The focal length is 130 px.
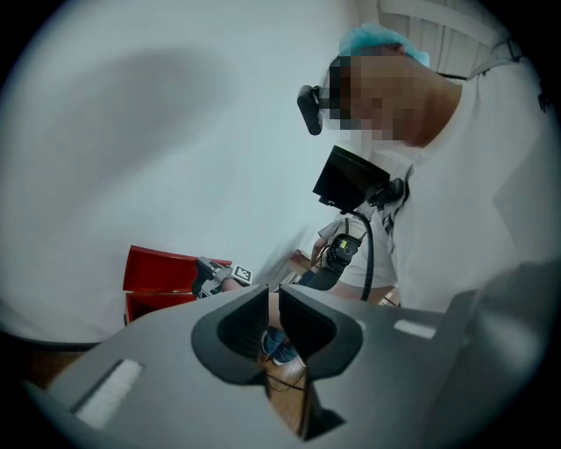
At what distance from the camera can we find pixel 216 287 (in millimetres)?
280

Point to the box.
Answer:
[158, 272]
